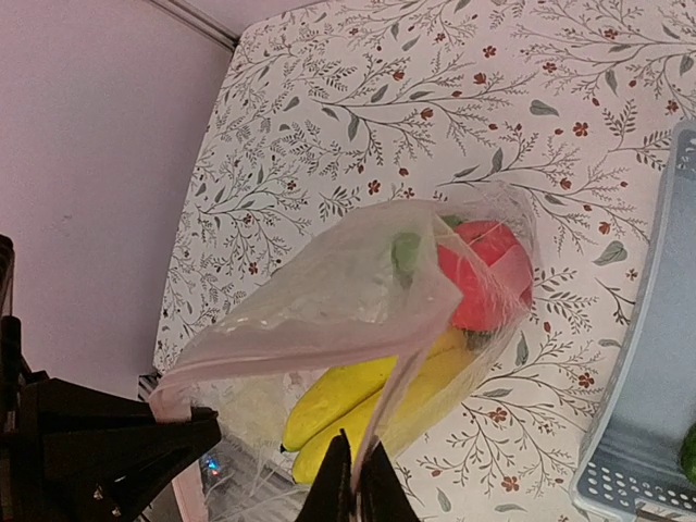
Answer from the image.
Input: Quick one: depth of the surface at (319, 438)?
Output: 22.1 centimeters
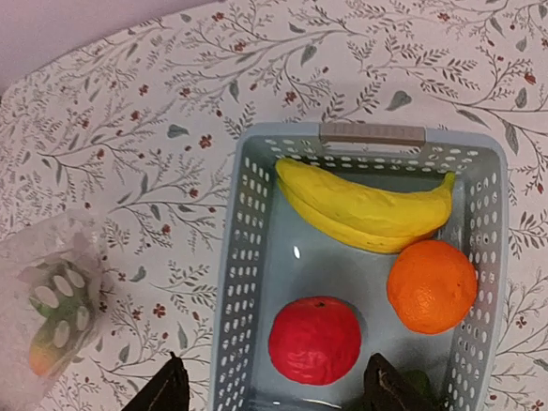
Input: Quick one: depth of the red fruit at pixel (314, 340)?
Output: 21.5 centimeters
